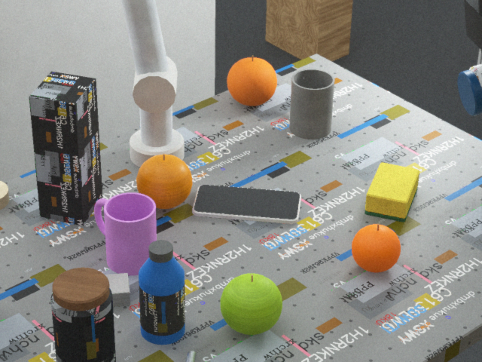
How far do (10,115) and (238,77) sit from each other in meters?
0.455

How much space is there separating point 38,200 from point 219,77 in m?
1.738

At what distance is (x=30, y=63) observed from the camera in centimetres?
216.8

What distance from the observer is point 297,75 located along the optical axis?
1.958 meters

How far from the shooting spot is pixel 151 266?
1.495 meters

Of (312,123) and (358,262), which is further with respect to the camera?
(312,123)

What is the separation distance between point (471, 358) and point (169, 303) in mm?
1178

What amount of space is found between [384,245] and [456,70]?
2010 mm

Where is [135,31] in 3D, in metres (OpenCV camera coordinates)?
(-0.153, -0.218, 1.760)

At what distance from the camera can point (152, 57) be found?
70.25 inches

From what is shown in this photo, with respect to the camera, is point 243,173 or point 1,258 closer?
point 1,258

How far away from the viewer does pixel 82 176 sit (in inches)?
67.52

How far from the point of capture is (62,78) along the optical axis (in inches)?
66.88

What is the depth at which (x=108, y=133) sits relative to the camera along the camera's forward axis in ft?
7.784

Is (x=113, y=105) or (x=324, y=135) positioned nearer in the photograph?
(x=324, y=135)

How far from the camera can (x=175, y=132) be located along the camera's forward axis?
6.257ft

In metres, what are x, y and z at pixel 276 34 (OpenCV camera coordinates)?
(0.105, -0.440, 3.635)

